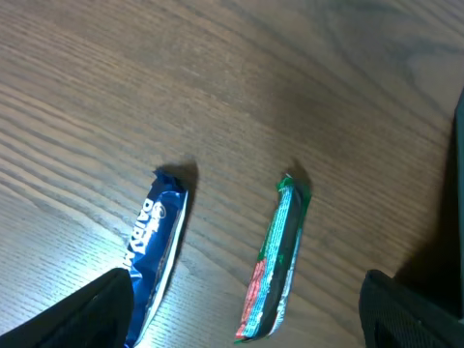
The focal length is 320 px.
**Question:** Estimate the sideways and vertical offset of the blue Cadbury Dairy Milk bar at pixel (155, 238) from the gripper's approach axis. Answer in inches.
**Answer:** Left: 2.6 inches / down: 3.0 inches

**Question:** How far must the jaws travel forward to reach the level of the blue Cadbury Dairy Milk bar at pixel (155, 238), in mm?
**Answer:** 122 millimeters

